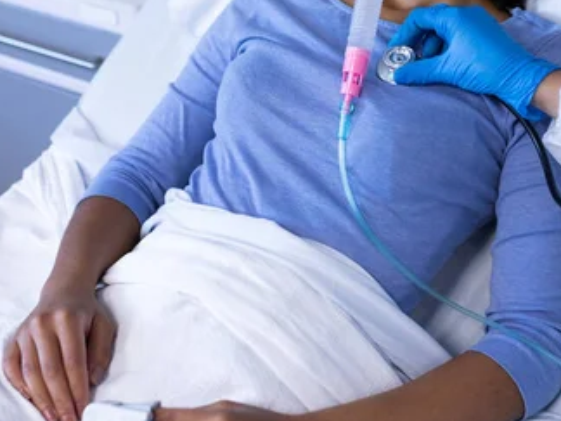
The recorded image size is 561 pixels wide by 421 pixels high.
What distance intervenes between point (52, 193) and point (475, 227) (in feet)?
2.05

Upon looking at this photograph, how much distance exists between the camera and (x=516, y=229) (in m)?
1.00

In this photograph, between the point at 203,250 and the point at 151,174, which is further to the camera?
the point at 151,174

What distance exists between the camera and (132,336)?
1024mm

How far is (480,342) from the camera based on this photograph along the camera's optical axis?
100cm

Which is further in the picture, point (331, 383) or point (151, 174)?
point (151, 174)

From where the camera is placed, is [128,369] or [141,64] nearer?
[128,369]

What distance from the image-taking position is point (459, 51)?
1049 mm

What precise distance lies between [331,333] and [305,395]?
0.07 m

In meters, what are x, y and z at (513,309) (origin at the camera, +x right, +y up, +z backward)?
(0.25, -0.11, -0.99)

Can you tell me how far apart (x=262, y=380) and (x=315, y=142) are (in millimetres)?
312

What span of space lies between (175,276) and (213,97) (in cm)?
33

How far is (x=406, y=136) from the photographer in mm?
1064

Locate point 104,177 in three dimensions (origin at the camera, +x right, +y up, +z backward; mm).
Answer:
(-232, 43, -1225)

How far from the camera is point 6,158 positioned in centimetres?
204

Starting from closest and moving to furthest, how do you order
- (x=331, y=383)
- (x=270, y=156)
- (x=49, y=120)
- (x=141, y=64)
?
(x=331, y=383), (x=270, y=156), (x=141, y=64), (x=49, y=120)

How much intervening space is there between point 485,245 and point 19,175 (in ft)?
3.97

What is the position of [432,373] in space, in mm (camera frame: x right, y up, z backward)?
(159, -171, -956)

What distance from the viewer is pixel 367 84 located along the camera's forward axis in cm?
110

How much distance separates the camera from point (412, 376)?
1.02 metres

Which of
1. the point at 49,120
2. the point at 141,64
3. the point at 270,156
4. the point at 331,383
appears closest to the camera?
the point at 331,383

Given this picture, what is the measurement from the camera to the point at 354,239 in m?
1.07

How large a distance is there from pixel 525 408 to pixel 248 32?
0.60 m
